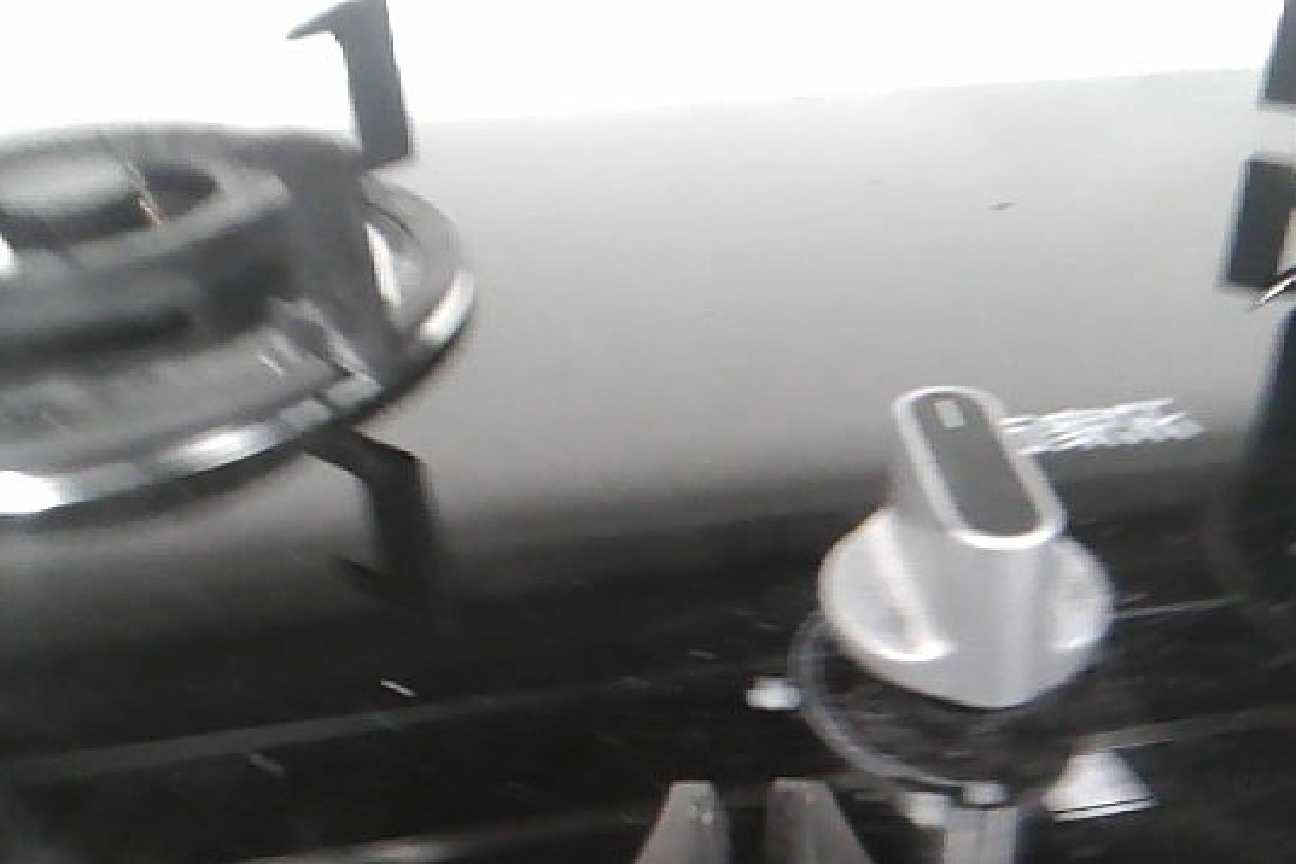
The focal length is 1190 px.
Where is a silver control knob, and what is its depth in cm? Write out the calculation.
Position in the image: (959, 592)
Endpoints: (921, 690), (1026, 457)
Apparent size = sqrt((1026 - 921)^2 + (690 - 457)^2) = 256 px
True size: about 3.7 cm
Depth = focal length * true size / apparent size = 1190 * 3.7 / 256 = 17.2 cm
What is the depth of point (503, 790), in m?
0.18
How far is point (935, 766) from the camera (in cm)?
17.8
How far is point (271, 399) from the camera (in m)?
0.26
